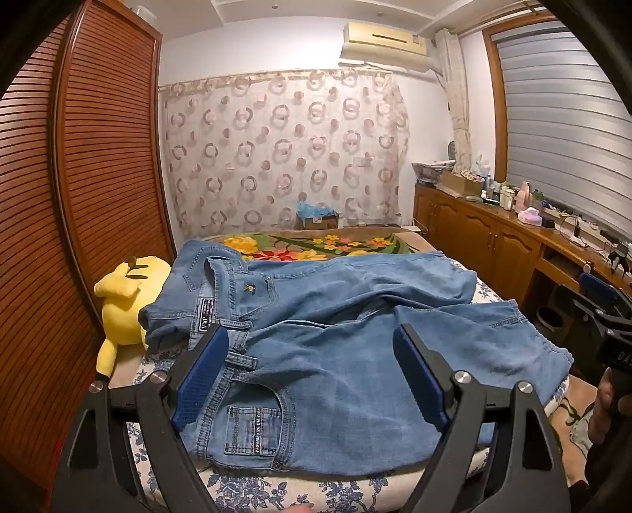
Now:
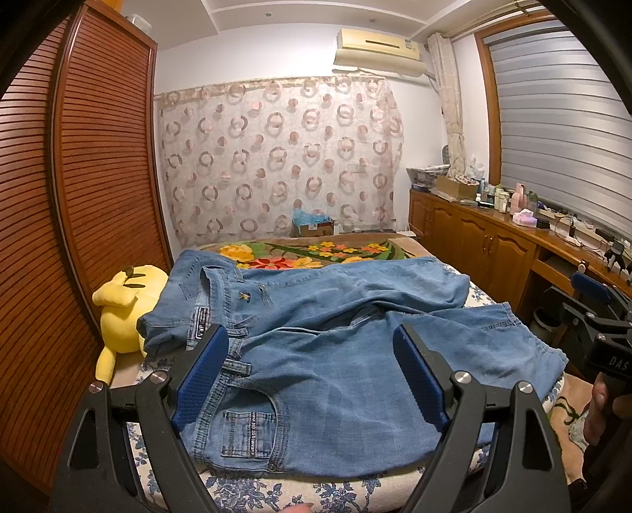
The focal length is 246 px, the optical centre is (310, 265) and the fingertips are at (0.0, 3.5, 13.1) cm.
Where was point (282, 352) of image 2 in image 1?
[288, 346]
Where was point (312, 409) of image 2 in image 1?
[319, 404]
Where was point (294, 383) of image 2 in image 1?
[300, 378]
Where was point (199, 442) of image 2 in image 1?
[202, 439]
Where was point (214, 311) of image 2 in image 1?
[218, 303]
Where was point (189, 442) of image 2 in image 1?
[192, 440]
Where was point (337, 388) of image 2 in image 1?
[344, 383]
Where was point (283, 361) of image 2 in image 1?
[290, 355]
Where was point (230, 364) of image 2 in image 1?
[235, 358]
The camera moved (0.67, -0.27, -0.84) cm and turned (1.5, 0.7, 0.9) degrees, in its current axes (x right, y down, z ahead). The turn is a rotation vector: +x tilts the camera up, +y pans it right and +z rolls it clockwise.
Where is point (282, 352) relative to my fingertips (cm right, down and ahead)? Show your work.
Match in image 1: (288, 346)
Lens distortion: small
Corrected for the turn = (288, 346) rotated by (-1.5, -0.7, -0.9) degrees = (286, 354)
Parallax in x = 286 − 282 = 4 px, too small to triangulate
Depth ≈ 27.4 cm
Right of the camera ≈ -3.3 cm
Down from the camera ≈ 10.3 cm
Offset = (right, down, depth) − fingertips = (-3.3, 10.3, 27.4) − (0.0, 3.5, 13.1) = (-3.3, 6.8, 14.3) cm
Between the fingers? no
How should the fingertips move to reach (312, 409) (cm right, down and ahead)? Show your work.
Match in image 1: (319, 404)
Lens distortion: too large to triangulate
Depth ≈ 21.9 cm
Right of the camera ≈ 0.2 cm
Down from the camera ≈ 14.6 cm
Offset = (right, down, depth) − fingertips = (0.2, 14.6, 21.9) − (0.0, 3.5, 13.1) = (0.2, 11.1, 8.8) cm
Between the fingers? no
